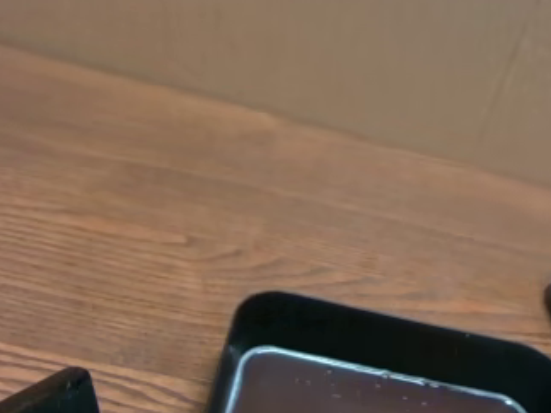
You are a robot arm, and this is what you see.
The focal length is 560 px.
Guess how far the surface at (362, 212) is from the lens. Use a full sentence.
Along the camera's viewing axis, the surface at (362, 212) is 18.9 in out.
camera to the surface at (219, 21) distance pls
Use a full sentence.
The camera sees the surface at (219, 21) at a depth of 23.2 in.
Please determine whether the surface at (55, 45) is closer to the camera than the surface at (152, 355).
No
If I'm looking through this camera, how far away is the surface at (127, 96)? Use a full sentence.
The estimated depth of the surface at (127, 96) from the camera is 23.1 in.
